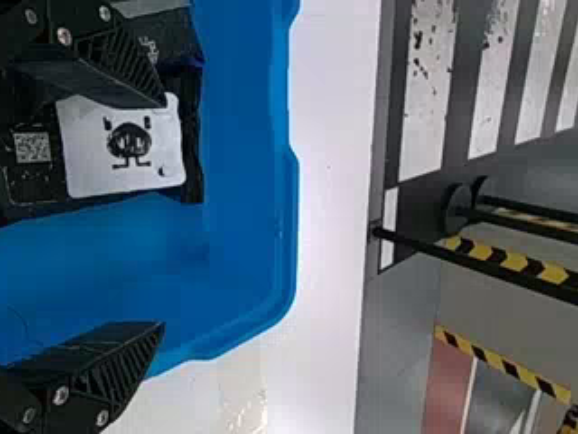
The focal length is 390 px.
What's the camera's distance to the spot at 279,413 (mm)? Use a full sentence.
Measured from the camera, the spot at 279,413 is 430 mm away.
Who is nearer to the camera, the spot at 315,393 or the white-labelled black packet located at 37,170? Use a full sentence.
Of the spot at 315,393 and the white-labelled black packet located at 37,170, the lower depth value goes to the white-labelled black packet located at 37,170.
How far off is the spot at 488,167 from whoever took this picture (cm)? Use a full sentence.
Looking through the camera, the spot at 488,167 is about 255.5 cm away.
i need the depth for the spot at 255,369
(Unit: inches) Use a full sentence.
The spot at 255,369 lies at roughly 15.3 in from the camera.
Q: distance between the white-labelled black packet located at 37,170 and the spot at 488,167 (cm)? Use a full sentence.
In the real scene, the white-labelled black packet located at 37,170 and the spot at 488,167 are separated by 280.1 cm, point to point.
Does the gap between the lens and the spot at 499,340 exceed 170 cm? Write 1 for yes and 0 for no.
1
